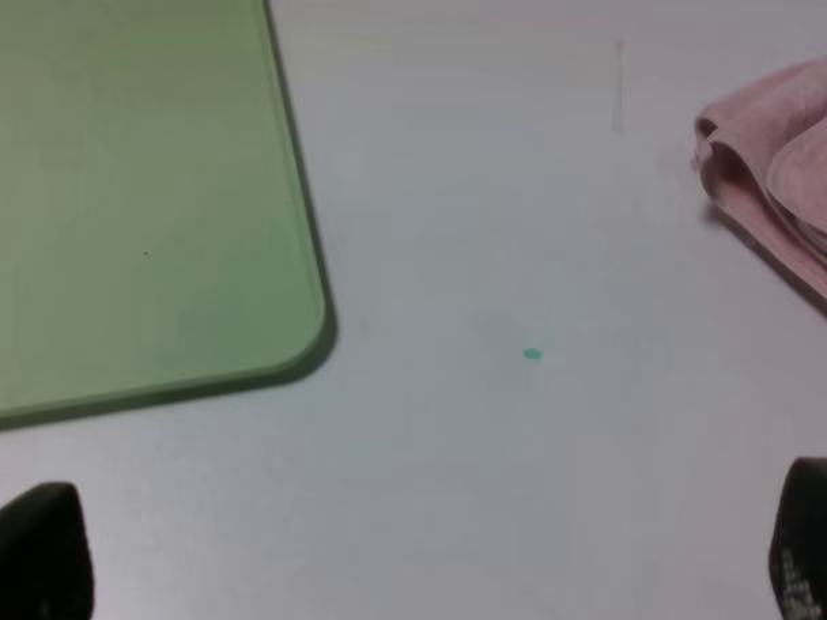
the towel at pixel (773, 178) side relative to gripper (left/right) ... right
the tray at pixel (121, 204) left-right offset relative to the gripper ... left by 15.0 centimeters
fingertip approach offset of the towel at pixel (773, 178) ... 31.5 centimeters
